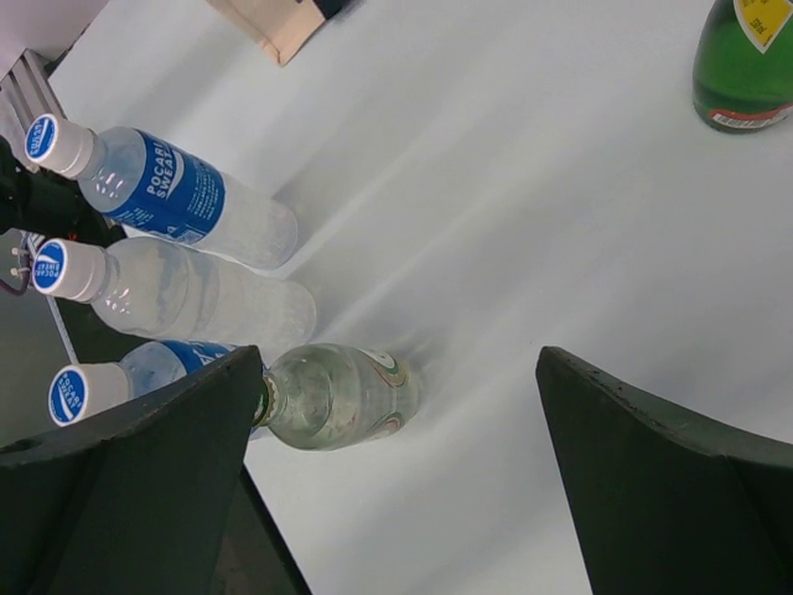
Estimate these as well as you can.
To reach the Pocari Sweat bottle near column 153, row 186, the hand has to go left.
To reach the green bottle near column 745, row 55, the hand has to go right.
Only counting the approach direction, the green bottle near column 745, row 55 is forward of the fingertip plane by 0.173 m.
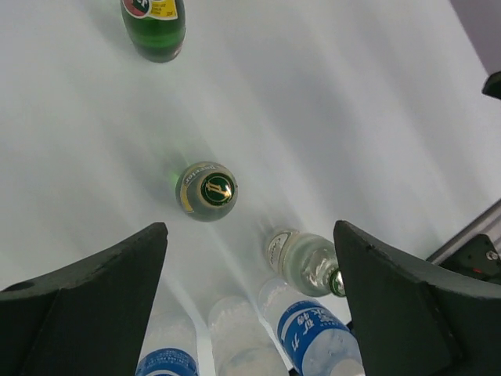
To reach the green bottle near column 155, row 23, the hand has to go left.
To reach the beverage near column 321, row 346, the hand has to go right.
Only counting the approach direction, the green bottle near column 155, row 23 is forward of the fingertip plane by 0.244 m.
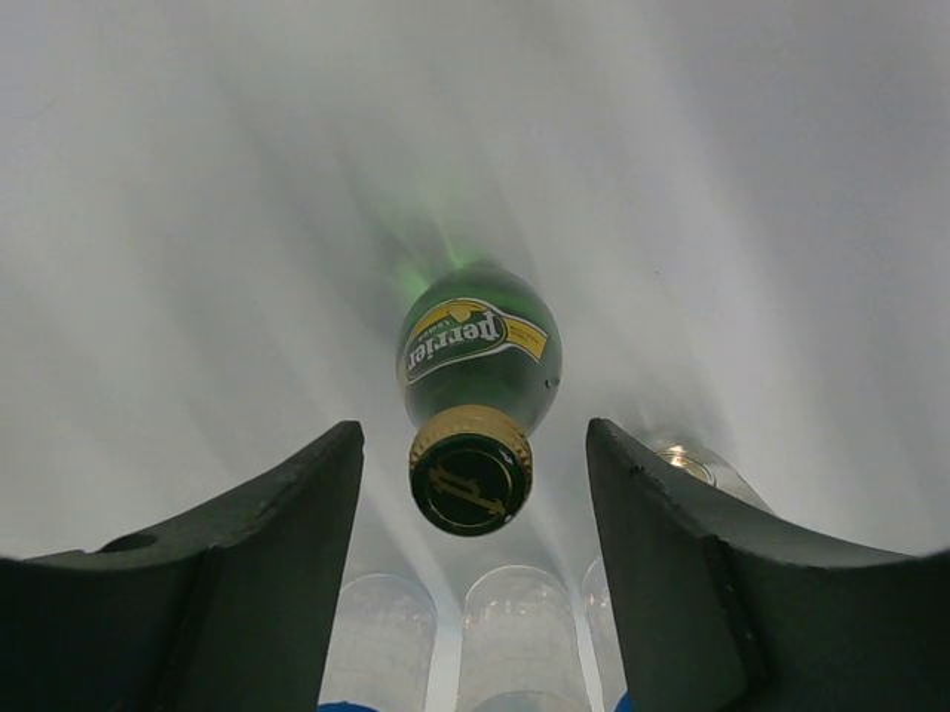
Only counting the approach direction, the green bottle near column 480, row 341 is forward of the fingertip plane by 0.037 m.
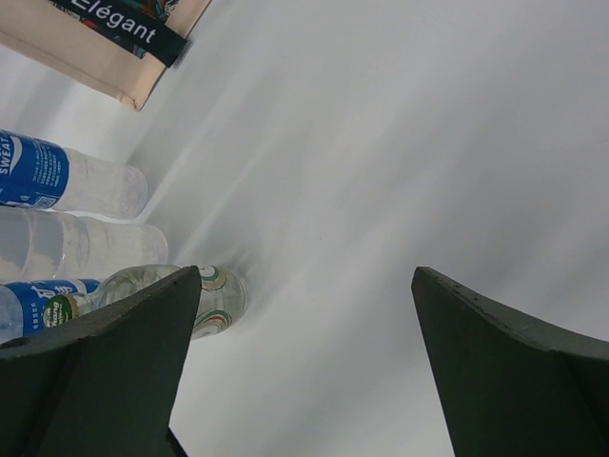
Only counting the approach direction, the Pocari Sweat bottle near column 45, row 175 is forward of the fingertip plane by 0.166 m.
